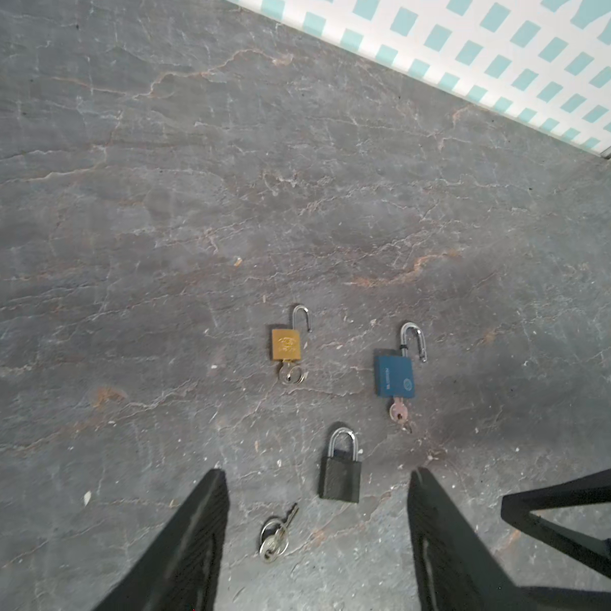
Q: To get the black padlock @ (x=340, y=476) to the blue padlock @ (x=394, y=376), which way does it have to go in the frame: down or up?
A: Up
Q: Keeping the gripper fixed, does the gold padlock @ (x=285, y=344) need to slide rightward to come in line with it?
A: Yep
Q: In the picture, would the gold padlock @ (x=285, y=344) be moved right or left to get to the blue padlock @ (x=394, y=376)?
A: Right
Q: Compared to the blue padlock @ (x=394, y=376), is the small silver key @ (x=275, y=533) more to the left or to the right in this photo?
A: Left
Q: Based on this photo, does the end effector appear left of the black padlock @ (x=340, y=476)?
A: Yep
Q: Down or up in the image: which way moves the gripper away from the small silver key @ (x=275, y=533)?
A: Up
